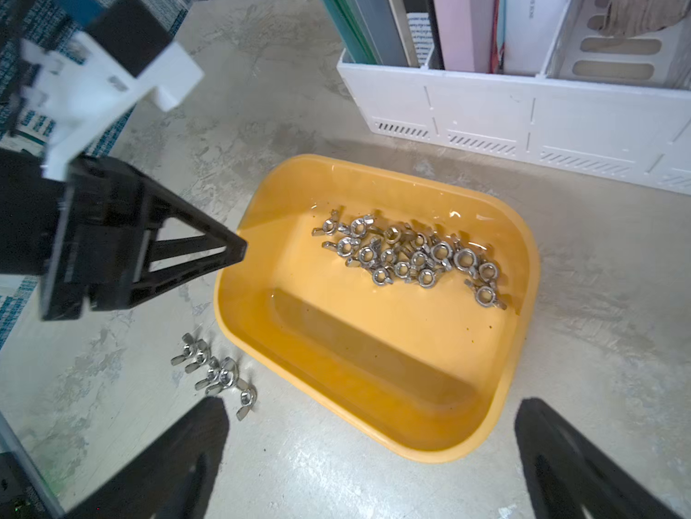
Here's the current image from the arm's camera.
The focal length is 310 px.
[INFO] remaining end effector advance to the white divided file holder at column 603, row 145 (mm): 163
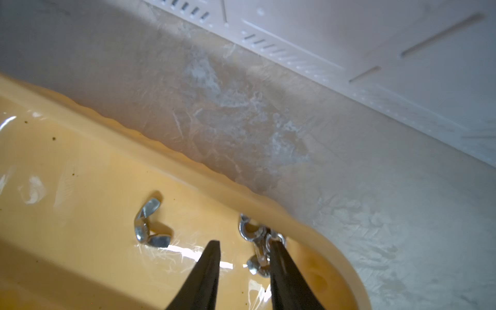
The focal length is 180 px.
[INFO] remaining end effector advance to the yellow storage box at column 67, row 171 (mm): 40
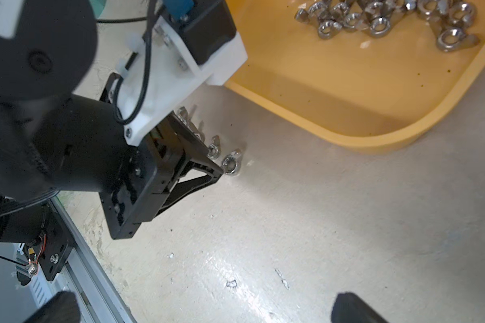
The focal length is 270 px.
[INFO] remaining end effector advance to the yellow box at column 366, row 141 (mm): 86
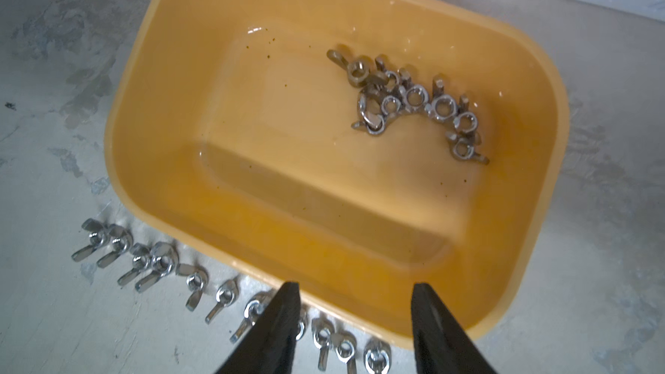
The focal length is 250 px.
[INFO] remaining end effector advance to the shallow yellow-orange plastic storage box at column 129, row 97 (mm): 90
